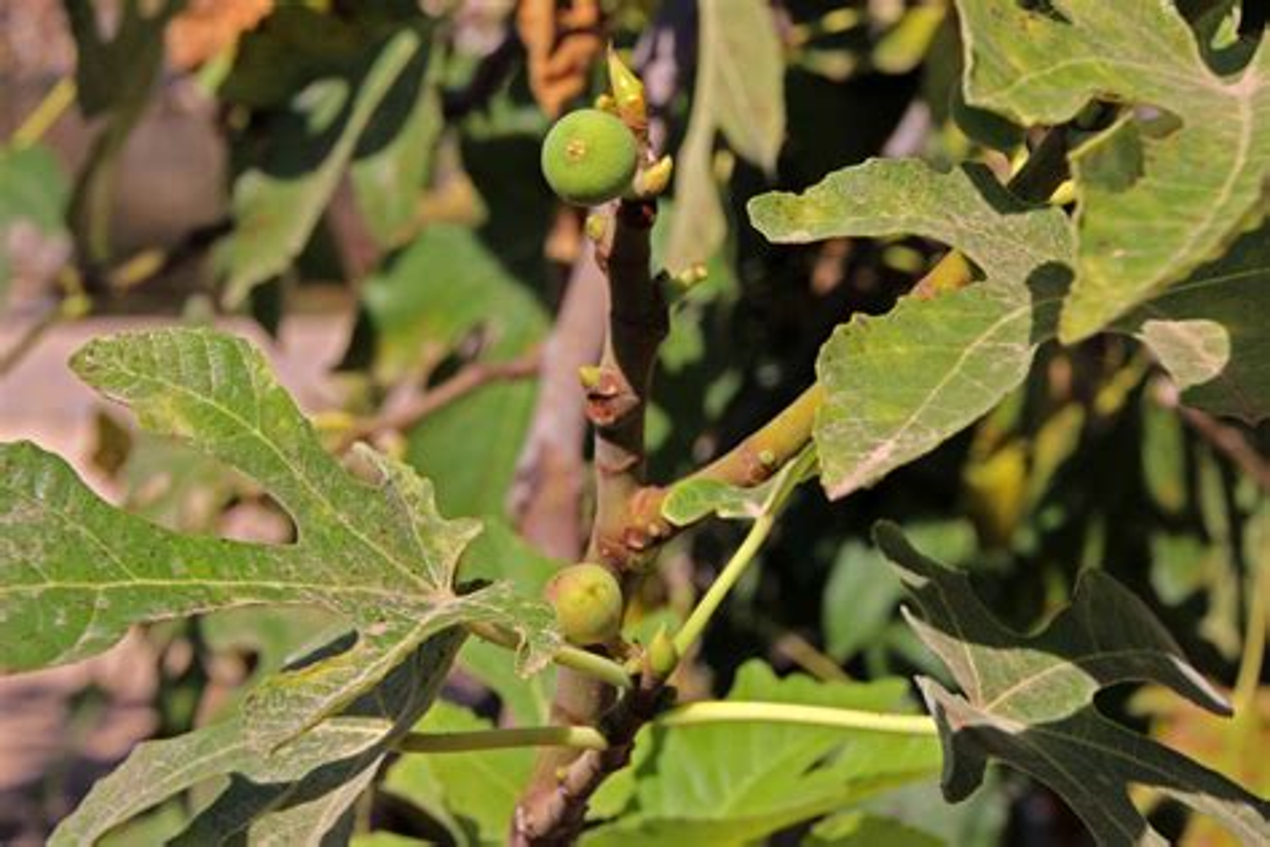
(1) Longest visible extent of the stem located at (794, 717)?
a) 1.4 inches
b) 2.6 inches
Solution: b)
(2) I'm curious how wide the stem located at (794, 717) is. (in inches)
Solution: 0.2 inches.
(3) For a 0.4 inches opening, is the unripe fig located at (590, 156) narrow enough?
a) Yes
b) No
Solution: b)
